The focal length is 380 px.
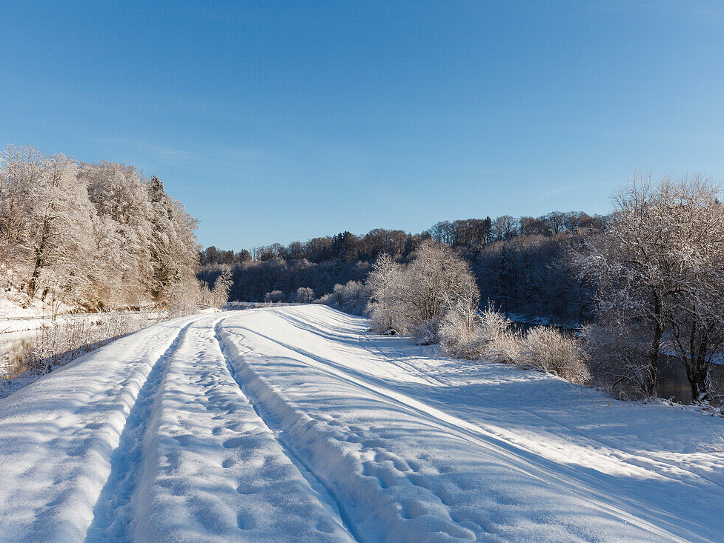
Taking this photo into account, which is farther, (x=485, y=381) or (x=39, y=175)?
(x=39, y=175)

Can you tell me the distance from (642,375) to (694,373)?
144 cm

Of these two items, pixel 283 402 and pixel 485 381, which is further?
pixel 485 381

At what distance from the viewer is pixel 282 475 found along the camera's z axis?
3.77 meters

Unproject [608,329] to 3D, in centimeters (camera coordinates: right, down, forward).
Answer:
(766, 180, 1163)

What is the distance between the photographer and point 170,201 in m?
44.5

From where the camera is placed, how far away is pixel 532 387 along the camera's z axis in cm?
1253

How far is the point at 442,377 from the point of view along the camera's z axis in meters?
14.9

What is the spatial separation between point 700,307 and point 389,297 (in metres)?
23.7

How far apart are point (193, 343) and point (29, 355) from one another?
19.0 ft

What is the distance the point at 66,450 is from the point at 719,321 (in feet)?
45.0

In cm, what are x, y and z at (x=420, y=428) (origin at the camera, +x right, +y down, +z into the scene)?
(83, 221, 532)

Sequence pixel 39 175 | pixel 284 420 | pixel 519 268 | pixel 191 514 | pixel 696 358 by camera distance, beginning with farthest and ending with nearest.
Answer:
pixel 519 268 → pixel 39 175 → pixel 696 358 → pixel 284 420 → pixel 191 514

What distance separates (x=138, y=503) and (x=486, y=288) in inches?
2660

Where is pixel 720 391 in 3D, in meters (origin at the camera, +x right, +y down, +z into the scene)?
(10.69, 3.58, 11.10)

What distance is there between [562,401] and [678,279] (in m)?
4.56

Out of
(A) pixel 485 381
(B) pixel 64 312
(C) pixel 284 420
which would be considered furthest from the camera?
(B) pixel 64 312

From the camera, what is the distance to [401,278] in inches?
1380

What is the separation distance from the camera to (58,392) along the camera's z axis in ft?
22.2

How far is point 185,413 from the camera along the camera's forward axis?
5.82 meters

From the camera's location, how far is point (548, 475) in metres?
4.72

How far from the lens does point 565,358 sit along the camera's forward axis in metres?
14.0
